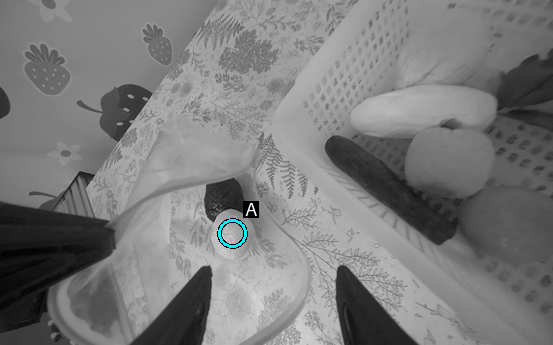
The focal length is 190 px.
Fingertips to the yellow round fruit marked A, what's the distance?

13.9 cm

